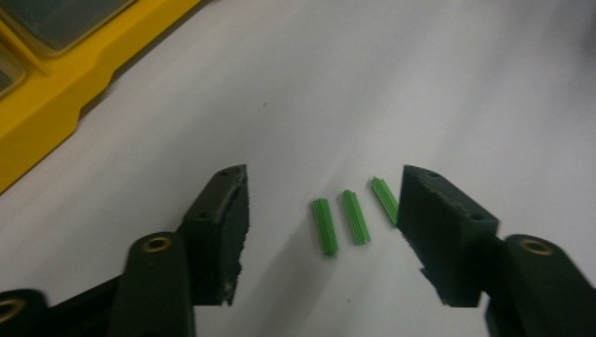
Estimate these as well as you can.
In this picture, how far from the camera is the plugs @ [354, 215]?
14.4 cm
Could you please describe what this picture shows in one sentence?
Three small green ribbed sticks lie on a white surface between the black jaws of a gripper, with part of a yellow case in the upper left corner.
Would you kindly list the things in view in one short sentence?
There are three small green ribbed sticks, part of a yellow case, a white surface and black gripper jaws.
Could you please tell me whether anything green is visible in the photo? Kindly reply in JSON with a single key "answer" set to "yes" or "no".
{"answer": "yes"}
